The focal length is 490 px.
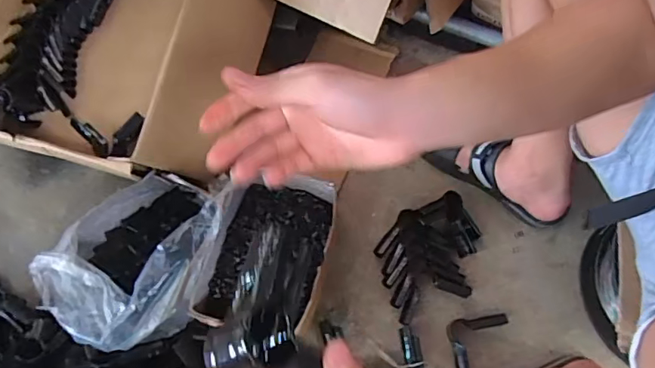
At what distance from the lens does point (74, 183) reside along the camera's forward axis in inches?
31.71

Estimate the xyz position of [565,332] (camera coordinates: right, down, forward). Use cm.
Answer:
(33.0, 20.6, 66.5)

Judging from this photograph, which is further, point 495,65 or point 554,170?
point 554,170

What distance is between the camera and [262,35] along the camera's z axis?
74.3 centimetres

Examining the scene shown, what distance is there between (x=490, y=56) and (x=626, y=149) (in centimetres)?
23.7

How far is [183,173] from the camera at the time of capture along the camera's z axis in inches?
28.01

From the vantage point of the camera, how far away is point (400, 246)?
70.3cm

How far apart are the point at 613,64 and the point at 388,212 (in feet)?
1.43

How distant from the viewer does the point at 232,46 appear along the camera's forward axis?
72.2cm

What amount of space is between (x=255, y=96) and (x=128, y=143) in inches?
17.48

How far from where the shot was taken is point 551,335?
66.6cm

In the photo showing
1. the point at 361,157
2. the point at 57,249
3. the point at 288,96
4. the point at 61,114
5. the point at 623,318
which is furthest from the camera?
the point at 61,114

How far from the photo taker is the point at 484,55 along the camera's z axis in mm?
350

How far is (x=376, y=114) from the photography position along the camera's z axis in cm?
32.9

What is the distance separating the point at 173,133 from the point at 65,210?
0.813 ft

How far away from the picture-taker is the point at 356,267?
0.71m

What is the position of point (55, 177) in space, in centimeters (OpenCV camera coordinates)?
(-43.3, -1.1, 80.8)

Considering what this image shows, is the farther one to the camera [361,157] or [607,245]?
[607,245]

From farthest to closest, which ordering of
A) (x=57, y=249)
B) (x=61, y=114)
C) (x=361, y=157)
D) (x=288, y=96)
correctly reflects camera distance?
(x=61, y=114) > (x=57, y=249) > (x=361, y=157) > (x=288, y=96)

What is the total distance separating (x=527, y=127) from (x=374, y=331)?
0.41 meters

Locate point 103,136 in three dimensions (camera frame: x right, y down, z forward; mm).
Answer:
(-321, -70, 721)

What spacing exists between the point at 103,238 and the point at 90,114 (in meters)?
0.18

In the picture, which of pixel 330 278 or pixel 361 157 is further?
pixel 330 278
